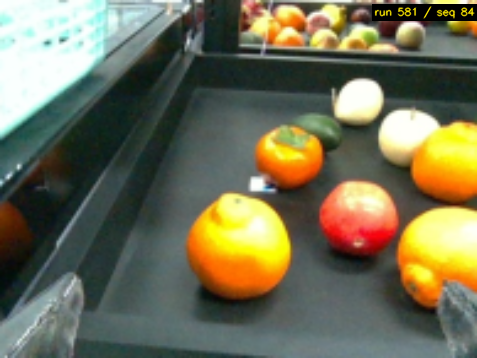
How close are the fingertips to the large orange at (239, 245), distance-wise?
about 28.2cm
